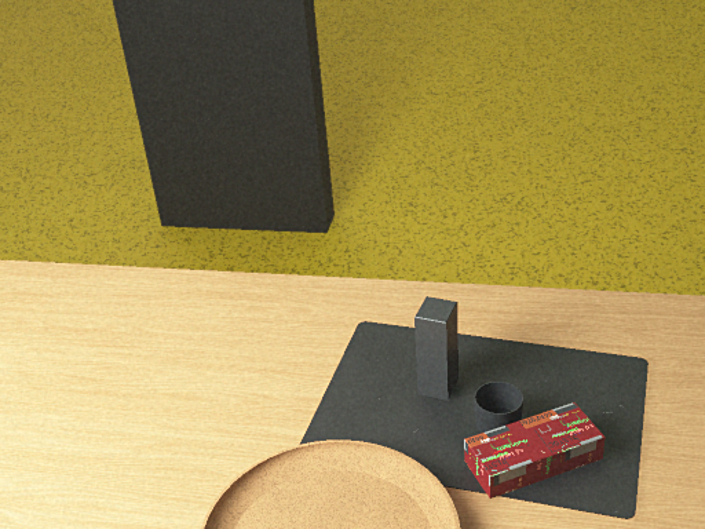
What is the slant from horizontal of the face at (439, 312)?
0°
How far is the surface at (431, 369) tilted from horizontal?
90°
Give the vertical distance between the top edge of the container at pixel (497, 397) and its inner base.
0.031 m
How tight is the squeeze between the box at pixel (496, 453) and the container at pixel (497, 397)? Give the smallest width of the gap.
0.008 m
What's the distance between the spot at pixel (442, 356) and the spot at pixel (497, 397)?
0.069 m
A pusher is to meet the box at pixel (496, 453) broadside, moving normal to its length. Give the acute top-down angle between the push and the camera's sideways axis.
72°
